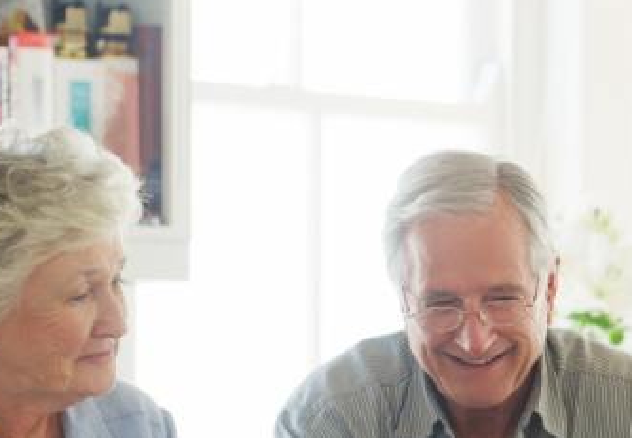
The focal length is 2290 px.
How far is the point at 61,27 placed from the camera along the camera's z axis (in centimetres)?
411

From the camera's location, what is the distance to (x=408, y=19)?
5.01 metres

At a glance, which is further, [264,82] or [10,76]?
[264,82]

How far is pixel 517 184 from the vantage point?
295 centimetres

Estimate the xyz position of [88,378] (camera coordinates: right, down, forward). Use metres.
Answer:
(-0.29, 0.20, 2.89)

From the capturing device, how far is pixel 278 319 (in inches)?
187

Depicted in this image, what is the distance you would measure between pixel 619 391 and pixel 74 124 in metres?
1.41

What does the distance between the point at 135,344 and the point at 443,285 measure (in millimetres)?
1695

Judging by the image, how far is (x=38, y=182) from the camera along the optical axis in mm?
2909

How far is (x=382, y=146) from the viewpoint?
4930 millimetres

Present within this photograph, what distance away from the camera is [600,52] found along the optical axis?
5080 mm

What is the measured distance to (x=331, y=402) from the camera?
2932mm

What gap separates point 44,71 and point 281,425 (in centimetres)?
125

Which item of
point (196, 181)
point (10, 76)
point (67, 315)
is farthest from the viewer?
point (196, 181)

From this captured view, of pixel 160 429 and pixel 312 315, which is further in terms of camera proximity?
pixel 312 315

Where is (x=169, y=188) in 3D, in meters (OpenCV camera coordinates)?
(-0.26, -0.05, 4.14)

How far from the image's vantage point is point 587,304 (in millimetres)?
4933

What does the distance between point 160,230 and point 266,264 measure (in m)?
0.65

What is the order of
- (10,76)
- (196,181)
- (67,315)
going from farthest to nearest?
(196,181)
(10,76)
(67,315)

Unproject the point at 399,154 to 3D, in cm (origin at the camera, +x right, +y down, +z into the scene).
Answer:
(18, -14, 495)

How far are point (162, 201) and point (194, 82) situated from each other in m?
0.59

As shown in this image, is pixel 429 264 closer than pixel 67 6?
Yes

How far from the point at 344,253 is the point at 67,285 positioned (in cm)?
195
